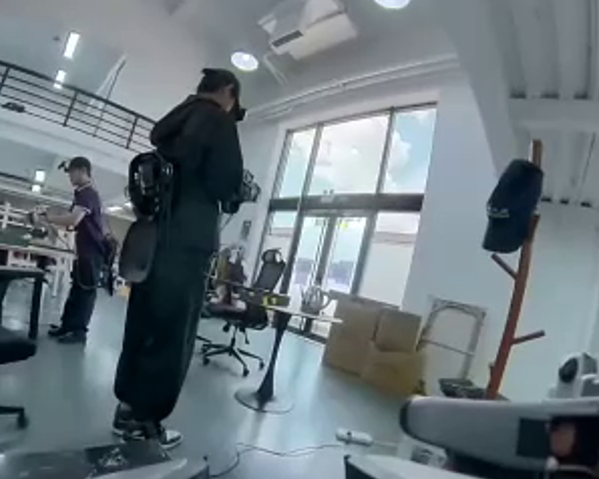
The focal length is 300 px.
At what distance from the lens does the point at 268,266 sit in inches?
113.87

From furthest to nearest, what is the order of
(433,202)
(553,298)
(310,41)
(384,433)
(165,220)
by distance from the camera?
(310,41)
(433,202)
(553,298)
(384,433)
(165,220)

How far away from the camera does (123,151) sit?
5.395m

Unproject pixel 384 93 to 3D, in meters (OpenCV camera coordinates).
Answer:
(1.457, -2.539, 5.131)

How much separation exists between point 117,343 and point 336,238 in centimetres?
386.5

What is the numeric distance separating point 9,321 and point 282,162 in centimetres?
553.0

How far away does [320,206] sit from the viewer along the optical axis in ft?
18.708

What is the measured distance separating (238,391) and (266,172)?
5084 mm

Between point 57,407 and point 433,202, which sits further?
point 433,202

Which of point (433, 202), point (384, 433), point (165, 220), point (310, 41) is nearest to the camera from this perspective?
point (165, 220)

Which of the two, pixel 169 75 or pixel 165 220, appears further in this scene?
pixel 169 75

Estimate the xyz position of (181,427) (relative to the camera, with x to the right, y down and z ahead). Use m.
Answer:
(-0.644, 1.004, 1.365)

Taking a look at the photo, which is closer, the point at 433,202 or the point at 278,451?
the point at 278,451

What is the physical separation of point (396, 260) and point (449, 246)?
0.890m

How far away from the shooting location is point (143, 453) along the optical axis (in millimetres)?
344

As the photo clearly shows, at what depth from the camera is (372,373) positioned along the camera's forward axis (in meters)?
3.192

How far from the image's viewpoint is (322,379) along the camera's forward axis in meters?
2.848

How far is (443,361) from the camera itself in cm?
338.3

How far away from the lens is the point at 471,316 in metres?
3.396

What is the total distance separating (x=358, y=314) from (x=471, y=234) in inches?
71.80

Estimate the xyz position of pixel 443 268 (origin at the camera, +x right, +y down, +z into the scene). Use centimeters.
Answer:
(190.3, 33.3, 384.4)

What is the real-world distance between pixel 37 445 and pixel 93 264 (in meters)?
1.769

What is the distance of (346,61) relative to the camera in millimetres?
5392
